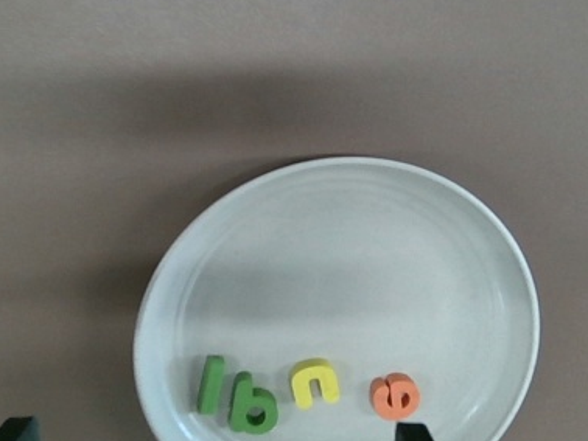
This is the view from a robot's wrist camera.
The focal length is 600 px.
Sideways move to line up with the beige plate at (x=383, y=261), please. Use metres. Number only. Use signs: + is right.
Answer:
0.073
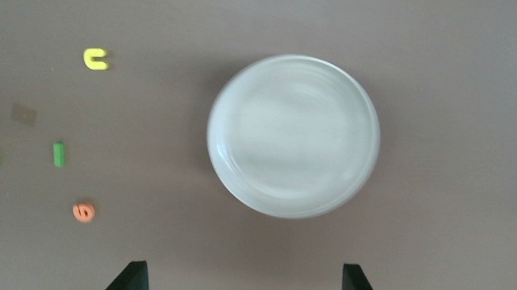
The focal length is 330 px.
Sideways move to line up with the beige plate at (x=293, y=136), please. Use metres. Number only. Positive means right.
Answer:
0.041
